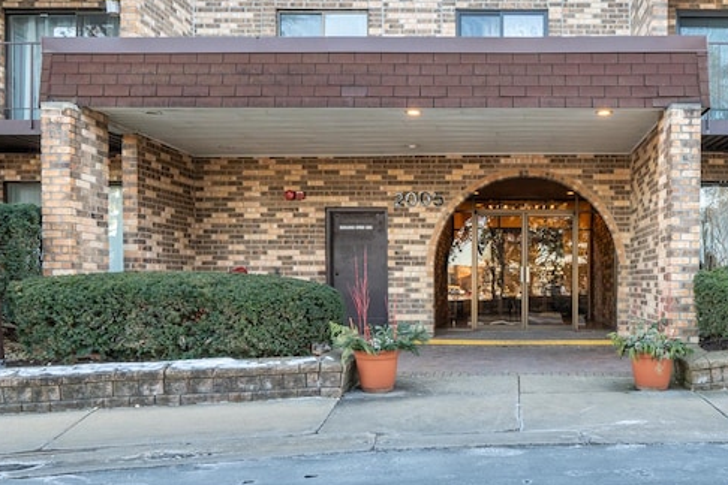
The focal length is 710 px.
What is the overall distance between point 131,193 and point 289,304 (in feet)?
12.1

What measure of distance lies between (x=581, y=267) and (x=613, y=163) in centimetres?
236

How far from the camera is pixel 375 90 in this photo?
27.6 ft

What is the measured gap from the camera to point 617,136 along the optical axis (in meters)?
10.2

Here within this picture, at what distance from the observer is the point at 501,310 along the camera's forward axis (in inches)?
529

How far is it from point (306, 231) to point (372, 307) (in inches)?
68.0

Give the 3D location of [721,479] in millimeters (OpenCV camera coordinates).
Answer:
(2393, 1590, 4688)

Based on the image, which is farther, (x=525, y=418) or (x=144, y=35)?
(x=144, y=35)

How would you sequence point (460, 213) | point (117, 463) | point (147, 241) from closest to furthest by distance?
point (117, 463)
point (147, 241)
point (460, 213)

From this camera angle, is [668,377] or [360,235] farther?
[360,235]

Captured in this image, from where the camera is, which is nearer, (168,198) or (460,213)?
(168,198)

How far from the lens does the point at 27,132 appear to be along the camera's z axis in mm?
10226

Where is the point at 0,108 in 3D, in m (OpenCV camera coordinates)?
(-6.05, -2.24, 11.92)

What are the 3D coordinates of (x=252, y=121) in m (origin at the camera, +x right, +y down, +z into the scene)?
(-1.49, -1.61, 9.43)

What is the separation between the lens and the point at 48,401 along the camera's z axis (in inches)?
277

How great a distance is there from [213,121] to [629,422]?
20.7 ft

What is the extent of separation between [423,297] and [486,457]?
258 inches

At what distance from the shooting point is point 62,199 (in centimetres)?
851

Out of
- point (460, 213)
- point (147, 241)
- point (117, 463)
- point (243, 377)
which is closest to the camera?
point (117, 463)

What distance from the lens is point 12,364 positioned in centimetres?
769

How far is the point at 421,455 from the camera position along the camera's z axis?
549cm

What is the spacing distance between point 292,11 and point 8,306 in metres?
6.66

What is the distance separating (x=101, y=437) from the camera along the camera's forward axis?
6.07 m
